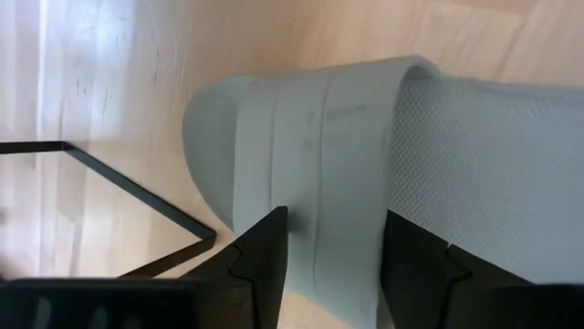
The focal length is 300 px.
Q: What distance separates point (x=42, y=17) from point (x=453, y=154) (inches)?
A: 14.7 inches.
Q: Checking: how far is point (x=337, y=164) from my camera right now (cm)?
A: 9.9 centimeters.
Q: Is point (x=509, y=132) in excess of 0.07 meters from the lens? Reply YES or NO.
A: YES.
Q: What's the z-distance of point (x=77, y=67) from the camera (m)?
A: 0.267 meters.
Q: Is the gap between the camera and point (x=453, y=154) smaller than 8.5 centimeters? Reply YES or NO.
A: NO.
